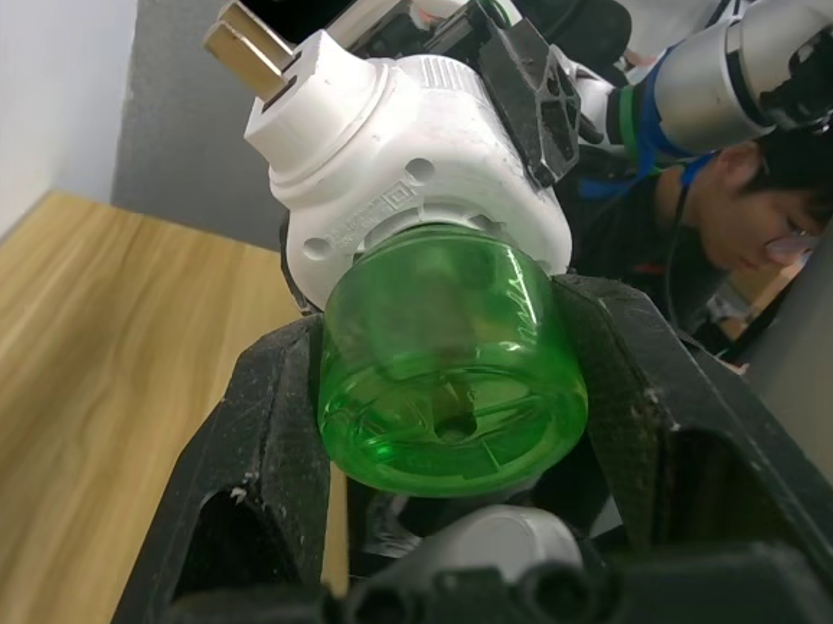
[INFO] the green liquid bottle at (453, 371) depth from viewpoint: 8.1 centimeters
[INFO] required jaw opening for the green liquid bottle at (453, 371): 3.9 centimeters
